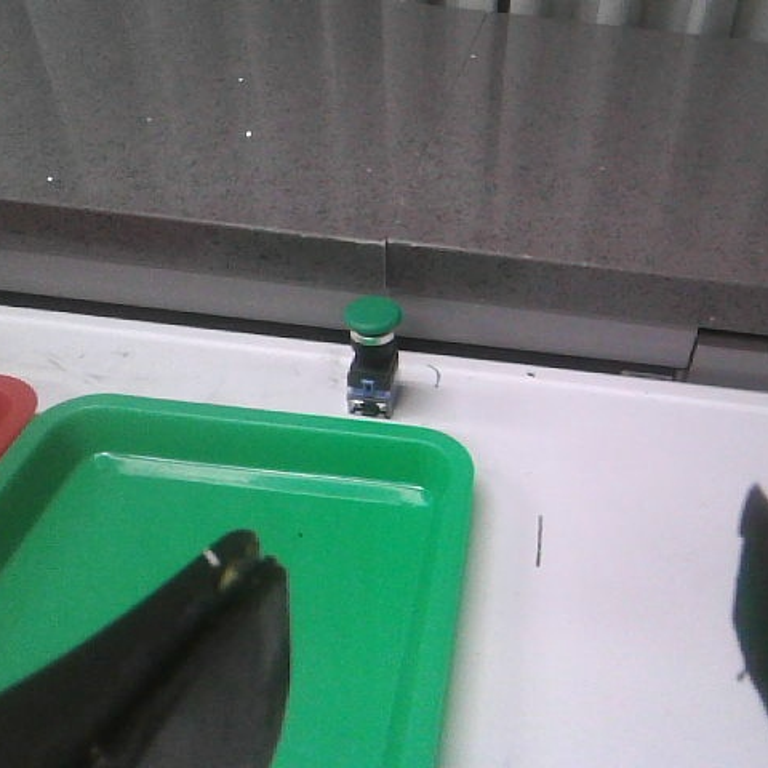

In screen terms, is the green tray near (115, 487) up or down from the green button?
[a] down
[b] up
a
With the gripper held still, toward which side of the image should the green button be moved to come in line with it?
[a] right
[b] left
a
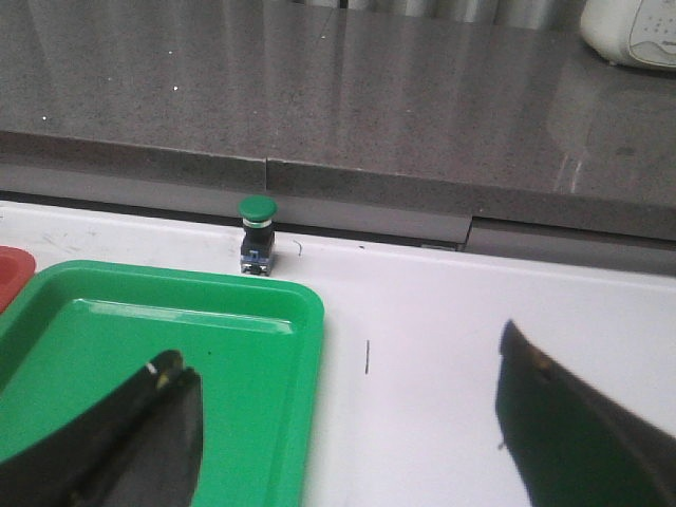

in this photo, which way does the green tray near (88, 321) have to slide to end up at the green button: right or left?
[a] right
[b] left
a
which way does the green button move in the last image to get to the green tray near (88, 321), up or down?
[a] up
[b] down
b
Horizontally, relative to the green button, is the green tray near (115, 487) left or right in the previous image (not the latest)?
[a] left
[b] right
a
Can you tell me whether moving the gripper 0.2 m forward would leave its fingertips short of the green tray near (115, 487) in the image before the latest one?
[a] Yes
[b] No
a
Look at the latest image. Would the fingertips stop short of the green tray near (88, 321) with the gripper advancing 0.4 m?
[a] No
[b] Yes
a
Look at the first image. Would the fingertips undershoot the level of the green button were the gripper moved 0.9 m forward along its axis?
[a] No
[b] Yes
a
